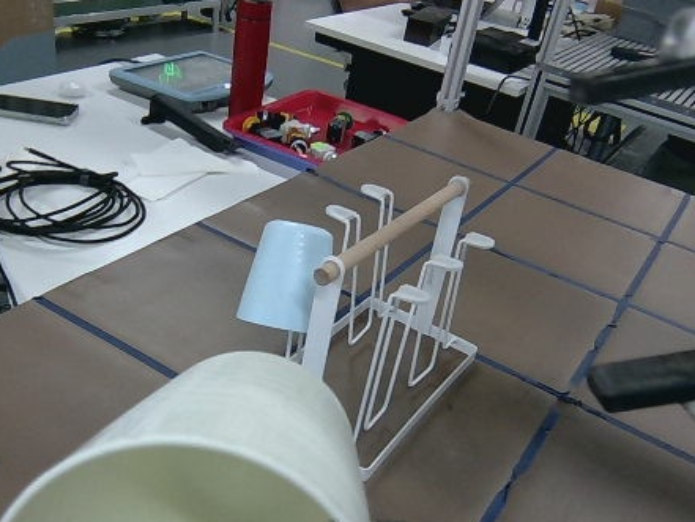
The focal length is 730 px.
- depth at the spot at (81, 257): 36.4 inches
- farther object (the spot at (315, 483) | the spot at (533, 467)): the spot at (533, 467)
- measured depth of the spot at (483, 240): 25.1 inches
- the spot at (169, 300) range from camera: 29.5 inches
